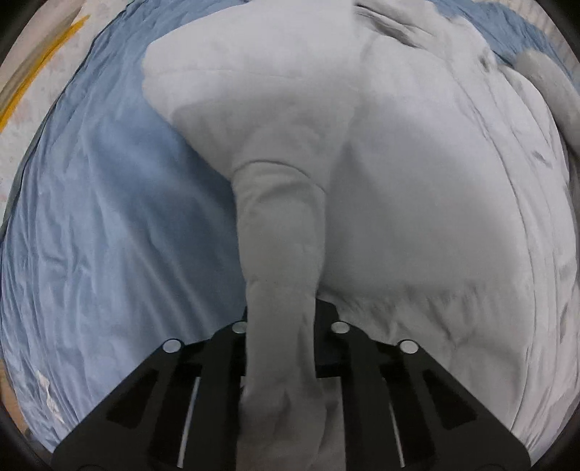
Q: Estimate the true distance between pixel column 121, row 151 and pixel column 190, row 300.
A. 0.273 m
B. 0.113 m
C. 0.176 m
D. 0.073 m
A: C.
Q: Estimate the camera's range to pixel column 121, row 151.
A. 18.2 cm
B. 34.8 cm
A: A.
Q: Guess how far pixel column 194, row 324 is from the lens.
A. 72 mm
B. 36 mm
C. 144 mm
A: C.
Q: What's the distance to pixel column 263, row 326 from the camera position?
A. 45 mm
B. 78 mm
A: B.
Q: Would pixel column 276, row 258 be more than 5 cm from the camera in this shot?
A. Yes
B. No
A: A.
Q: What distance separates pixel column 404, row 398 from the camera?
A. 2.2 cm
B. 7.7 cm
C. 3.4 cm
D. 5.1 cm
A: D.
